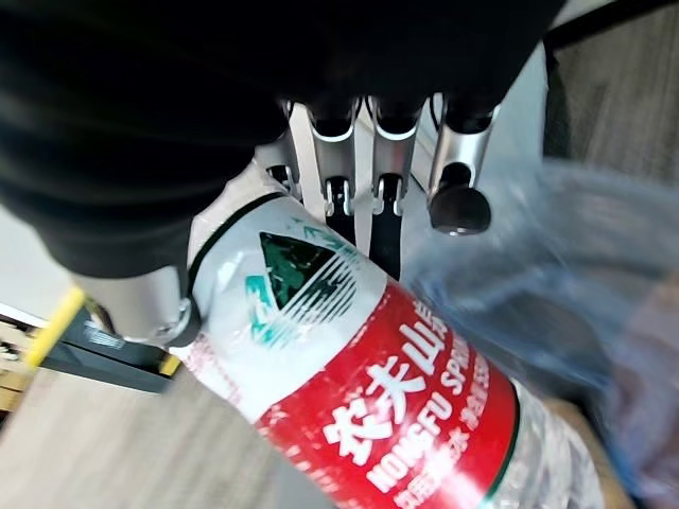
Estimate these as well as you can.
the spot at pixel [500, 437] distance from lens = 7.8 cm
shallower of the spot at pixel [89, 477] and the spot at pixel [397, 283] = The spot at pixel [397, 283]
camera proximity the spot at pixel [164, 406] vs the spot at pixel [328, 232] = The spot at pixel [328, 232]
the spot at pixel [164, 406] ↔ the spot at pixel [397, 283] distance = 98.0 cm
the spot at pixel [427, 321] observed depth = 8.8 cm
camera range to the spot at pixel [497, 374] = 9.0 cm
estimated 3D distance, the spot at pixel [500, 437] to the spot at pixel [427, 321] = 3.1 cm
